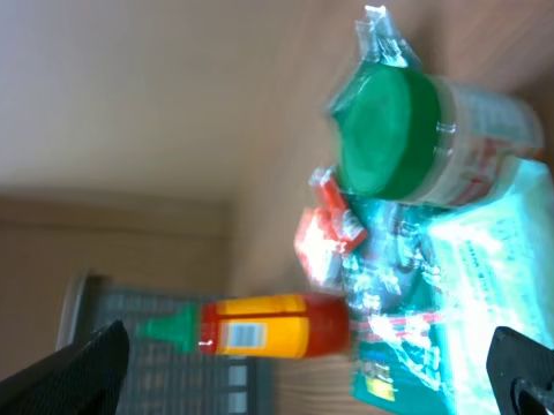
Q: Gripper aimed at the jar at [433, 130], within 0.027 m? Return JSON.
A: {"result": false}
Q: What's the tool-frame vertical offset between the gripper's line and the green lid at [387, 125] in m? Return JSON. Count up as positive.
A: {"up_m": 0.033}
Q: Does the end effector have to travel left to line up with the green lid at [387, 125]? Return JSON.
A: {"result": false}
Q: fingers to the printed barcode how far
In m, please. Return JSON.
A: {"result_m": 0.240}
